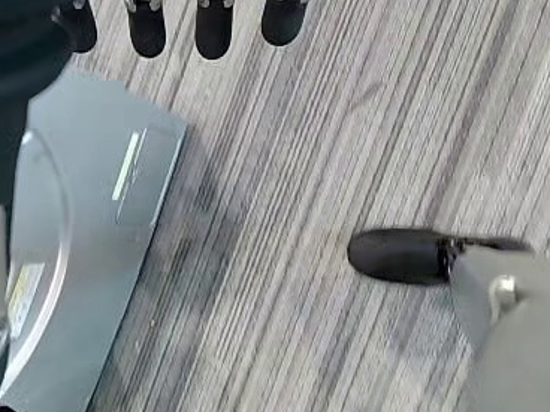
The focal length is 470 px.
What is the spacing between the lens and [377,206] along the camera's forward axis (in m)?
0.617

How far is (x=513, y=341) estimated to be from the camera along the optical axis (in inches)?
9.11

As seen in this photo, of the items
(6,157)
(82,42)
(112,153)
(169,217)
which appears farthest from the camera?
(169,217)

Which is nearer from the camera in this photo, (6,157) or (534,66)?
(6,157)

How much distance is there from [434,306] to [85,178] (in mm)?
423

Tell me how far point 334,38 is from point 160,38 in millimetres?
515

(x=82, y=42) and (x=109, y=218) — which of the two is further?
(x=109, y=218)

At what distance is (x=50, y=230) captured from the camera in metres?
0.455

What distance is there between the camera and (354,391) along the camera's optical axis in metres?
0.616

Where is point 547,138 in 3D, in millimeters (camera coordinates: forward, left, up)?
(584, -288, 76)

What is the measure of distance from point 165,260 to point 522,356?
1.733 feet

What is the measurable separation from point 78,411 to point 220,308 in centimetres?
24.2

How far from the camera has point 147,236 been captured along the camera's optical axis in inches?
25.06

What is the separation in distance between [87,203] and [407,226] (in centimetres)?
37.7

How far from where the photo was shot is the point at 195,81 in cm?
68.4

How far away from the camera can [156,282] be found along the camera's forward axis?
684 millimetres

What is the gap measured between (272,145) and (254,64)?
4.70 inches

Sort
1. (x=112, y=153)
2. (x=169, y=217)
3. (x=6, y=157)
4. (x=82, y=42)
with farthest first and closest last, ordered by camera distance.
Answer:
(x=169, y=217) → (x=112, y=153) → (x=82, y=42) → (x=6, y=157)

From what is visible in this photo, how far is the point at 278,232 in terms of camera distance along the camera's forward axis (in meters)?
0.641

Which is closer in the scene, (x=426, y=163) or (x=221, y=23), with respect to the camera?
(x=221, y=23)

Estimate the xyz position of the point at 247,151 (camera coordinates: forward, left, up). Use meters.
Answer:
(0.656, 0.039, 0.076)

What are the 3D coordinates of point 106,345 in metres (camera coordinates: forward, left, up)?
(0.632, 0.231, -0.195)

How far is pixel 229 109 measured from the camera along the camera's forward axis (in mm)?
665
